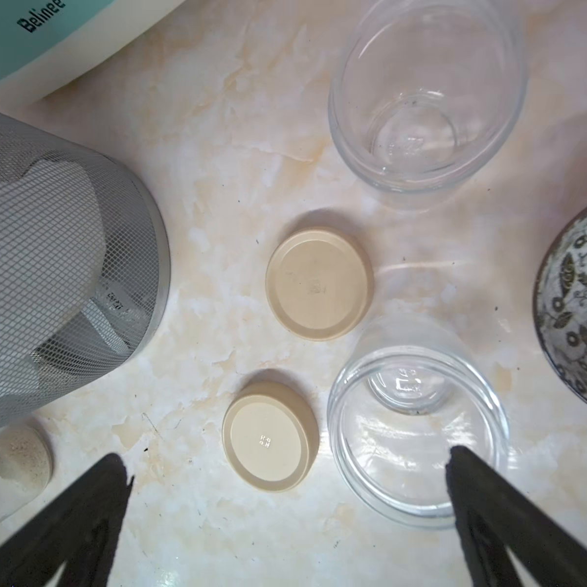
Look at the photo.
Q1. Measured only along the gripper's pointing direction, how far away from the fingertips is the beige lid at pixel (319,276)? No need to be exact.
A1. 0.16 m

Q2. How far to the left or right of where the gripper is pointing is the beige lid at pixel (319,276)? No need to be exact.
A2. 0.02 m right

